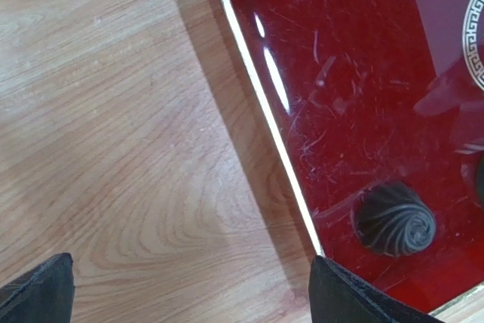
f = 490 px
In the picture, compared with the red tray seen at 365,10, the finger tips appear lower.
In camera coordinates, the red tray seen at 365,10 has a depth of 17.9cm.
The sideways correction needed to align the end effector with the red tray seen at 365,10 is 6.3cm right.
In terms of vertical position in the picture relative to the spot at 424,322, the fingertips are further up.
